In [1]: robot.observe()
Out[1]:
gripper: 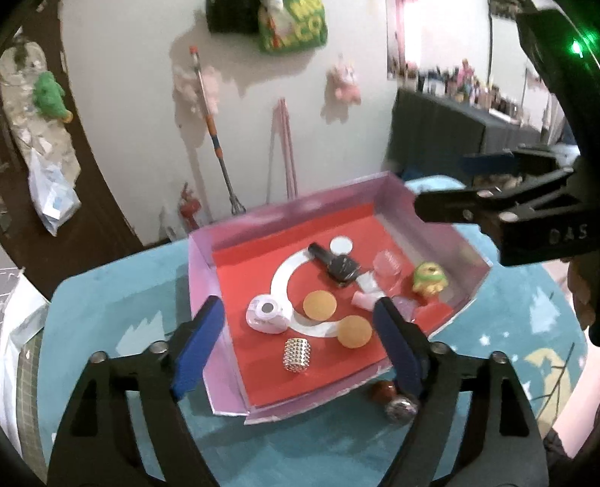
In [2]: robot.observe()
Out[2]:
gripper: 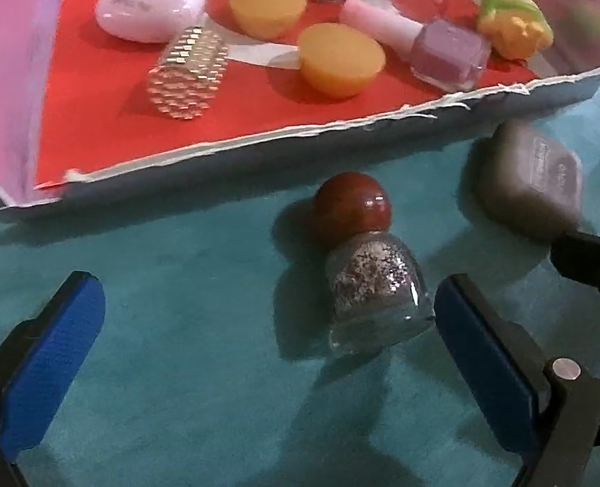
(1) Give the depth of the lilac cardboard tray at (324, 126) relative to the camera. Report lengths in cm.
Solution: 11.5
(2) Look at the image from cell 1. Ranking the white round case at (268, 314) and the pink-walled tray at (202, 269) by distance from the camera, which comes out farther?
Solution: pink-walled tray
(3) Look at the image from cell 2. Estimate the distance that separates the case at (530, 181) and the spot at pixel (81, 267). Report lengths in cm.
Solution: 16.5
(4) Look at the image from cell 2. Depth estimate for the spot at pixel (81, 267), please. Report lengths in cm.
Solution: 12.7
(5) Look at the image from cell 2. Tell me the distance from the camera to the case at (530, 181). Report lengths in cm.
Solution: 14.5
